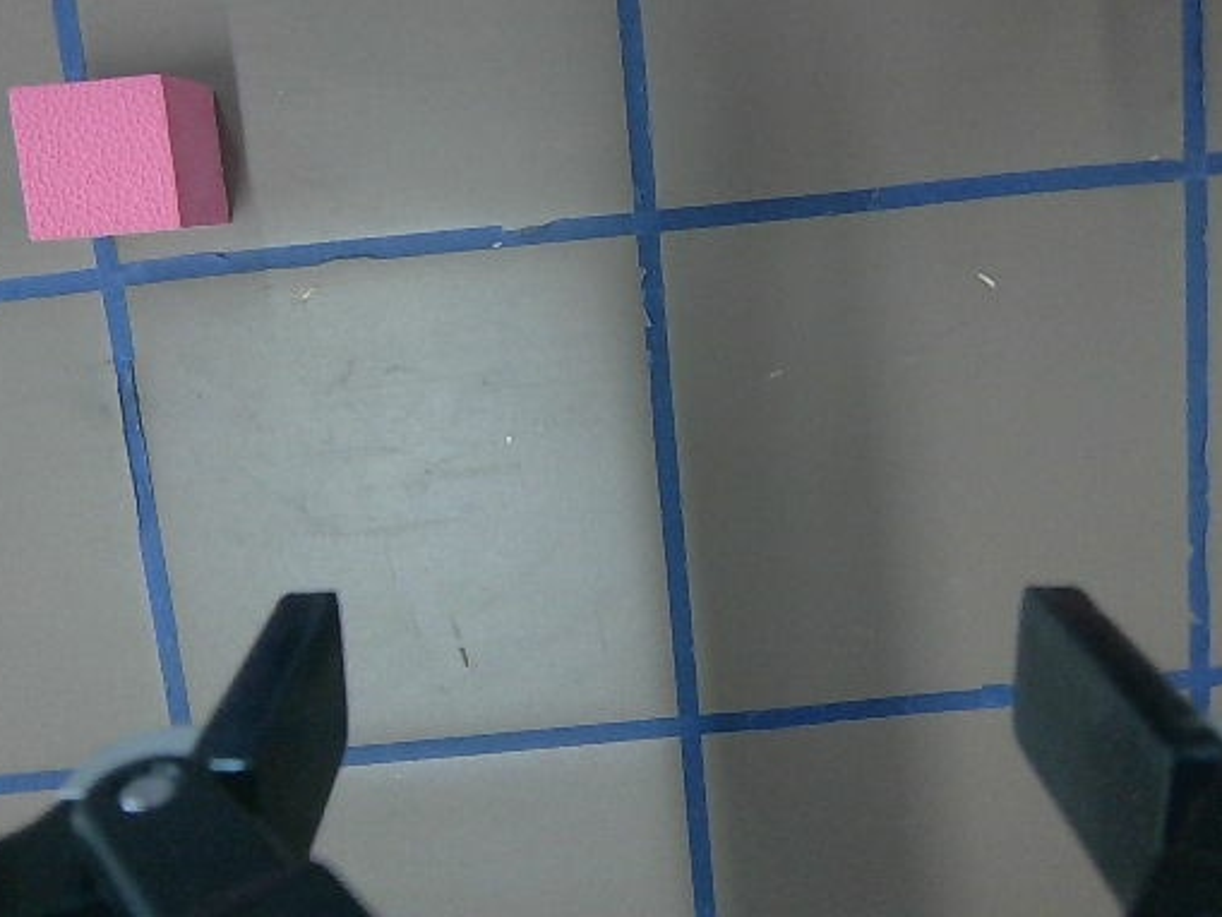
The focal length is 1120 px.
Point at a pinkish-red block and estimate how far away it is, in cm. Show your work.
Location: (123, 150)
Edge pixels: (20, 165), (218, 147)
Span in pixels = sqrt((218 - 20)**2 + (165 - 147)**2) = 199 px
Physical span ~ 7.7 cm
Distance = focal length * physical span / span in pixels = 1120 * 7.7 / 199 = 43.3 cm
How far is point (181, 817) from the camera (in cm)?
9.5
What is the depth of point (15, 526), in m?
0.520
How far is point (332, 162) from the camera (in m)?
0.492
